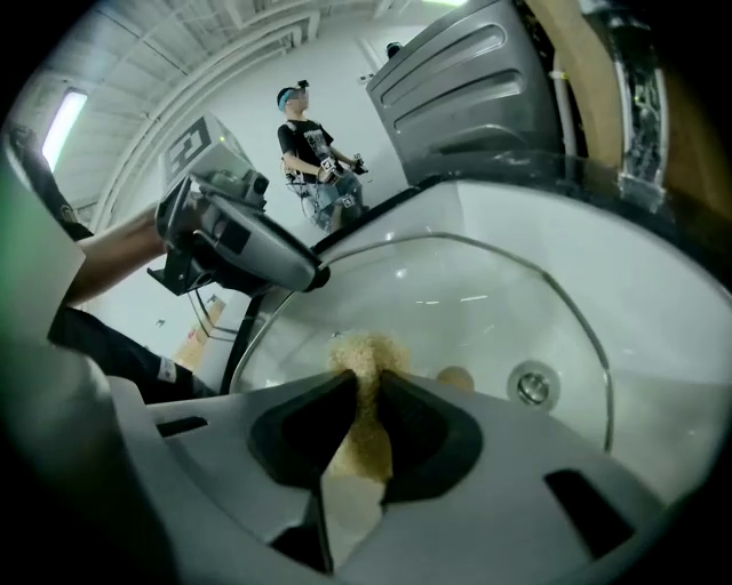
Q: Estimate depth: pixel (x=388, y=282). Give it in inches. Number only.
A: 9.1
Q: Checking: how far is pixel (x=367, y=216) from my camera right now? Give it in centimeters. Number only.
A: 21.4
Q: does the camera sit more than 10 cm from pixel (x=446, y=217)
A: yep
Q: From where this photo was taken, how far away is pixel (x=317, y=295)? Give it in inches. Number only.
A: 8.9
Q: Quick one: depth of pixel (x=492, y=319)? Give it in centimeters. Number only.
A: 18.5
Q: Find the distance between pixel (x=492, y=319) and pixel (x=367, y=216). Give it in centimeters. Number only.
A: 20.3
